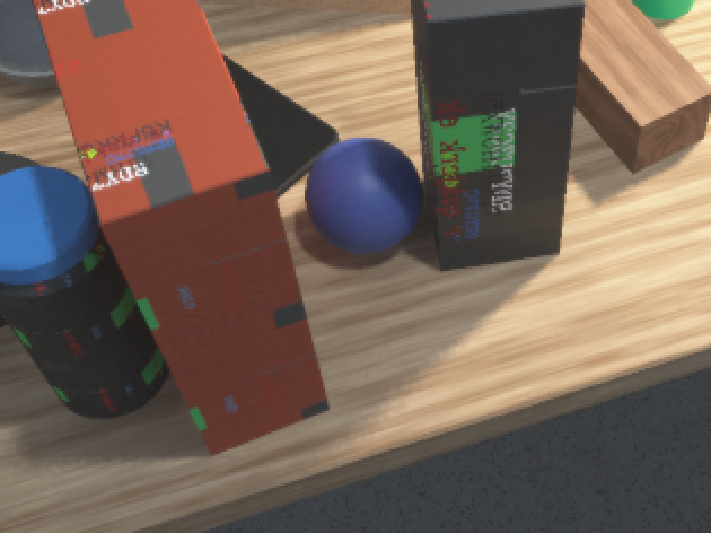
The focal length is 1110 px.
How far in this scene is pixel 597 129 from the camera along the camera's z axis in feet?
2.284

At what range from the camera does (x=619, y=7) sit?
69.3cm

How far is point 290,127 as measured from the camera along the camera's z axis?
711 millimetres

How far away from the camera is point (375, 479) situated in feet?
5.184

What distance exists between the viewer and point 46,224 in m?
0.510

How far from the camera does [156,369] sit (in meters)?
0.610
